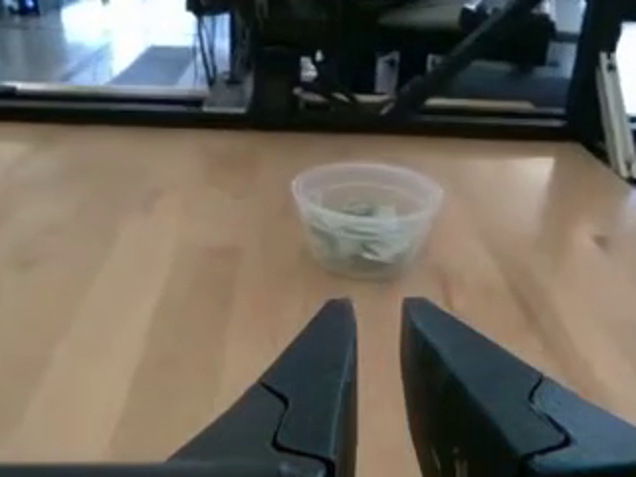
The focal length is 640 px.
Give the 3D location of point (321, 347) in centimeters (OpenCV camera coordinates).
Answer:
(0.0, 1.4, 8.6)

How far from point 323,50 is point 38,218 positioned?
0.382m

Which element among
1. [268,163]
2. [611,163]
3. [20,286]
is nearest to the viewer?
[20,286]

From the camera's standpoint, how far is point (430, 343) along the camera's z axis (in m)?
0.088

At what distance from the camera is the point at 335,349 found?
0.281 ft

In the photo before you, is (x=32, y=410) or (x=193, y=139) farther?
(x=193, y=139)

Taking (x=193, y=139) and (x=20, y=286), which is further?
(x=193, y=139)

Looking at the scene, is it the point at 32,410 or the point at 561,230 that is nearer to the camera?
the point at 32,410

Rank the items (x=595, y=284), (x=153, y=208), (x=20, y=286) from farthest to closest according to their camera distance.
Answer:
(x=153, y=208), (x=595, y=284), (x=20, y=286)

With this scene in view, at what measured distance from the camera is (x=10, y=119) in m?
0.719

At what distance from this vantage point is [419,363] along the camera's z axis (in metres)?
0.094

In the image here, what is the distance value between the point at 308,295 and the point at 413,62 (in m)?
0.876

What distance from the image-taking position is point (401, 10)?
4.090 feet

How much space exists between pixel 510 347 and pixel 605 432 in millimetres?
336

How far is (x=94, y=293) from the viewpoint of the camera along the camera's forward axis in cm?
41.4

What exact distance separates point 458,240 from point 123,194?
0.288 meters

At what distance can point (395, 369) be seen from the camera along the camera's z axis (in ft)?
1.177

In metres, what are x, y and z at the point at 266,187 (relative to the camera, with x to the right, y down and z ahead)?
(-0.048, -0.048, 0.589)

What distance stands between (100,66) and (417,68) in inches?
103.93

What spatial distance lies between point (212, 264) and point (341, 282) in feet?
0.304

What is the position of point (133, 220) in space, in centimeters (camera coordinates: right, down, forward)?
(-14.7, -1.5, 51.0)

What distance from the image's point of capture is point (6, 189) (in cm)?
55.2

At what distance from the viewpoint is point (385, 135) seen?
744mm
